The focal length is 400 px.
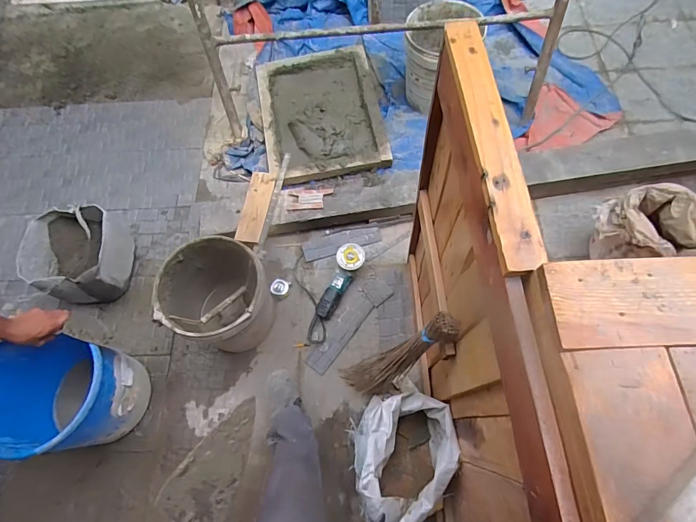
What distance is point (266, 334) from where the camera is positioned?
1.369m

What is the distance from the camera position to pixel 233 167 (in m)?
1.609

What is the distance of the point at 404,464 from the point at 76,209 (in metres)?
1.279

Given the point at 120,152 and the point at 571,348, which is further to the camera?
the point at 120,152

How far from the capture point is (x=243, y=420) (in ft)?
1.739

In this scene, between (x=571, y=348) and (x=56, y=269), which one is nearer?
(x=571, y=348)

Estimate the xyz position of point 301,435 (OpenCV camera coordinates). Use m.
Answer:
(-0.121, 0.448, 1.017)

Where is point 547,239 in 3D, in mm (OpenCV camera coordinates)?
(733, -81, 1456)

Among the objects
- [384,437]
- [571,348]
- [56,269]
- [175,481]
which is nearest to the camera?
[571,348]

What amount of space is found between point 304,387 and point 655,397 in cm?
108.4

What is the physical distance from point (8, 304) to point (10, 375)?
45.6 centimetres

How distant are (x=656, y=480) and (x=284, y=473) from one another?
0.619 m

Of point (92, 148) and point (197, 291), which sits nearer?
point (197, 291)

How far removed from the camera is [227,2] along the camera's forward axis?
204.1 centimetres

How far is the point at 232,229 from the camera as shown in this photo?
1402mm

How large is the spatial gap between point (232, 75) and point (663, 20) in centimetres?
195.8

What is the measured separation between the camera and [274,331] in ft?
4.515

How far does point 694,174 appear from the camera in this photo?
1476 millimetres

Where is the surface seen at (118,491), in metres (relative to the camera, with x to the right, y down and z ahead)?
(-0.707, 0.711, 1.221)

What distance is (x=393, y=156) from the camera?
1.607m

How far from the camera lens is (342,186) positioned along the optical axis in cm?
145.7

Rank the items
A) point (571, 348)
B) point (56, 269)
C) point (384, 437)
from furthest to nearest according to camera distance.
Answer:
1. point (56, 269)
2. point (384, 437)
3. point (571, 348)

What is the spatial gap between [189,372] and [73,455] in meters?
0.429
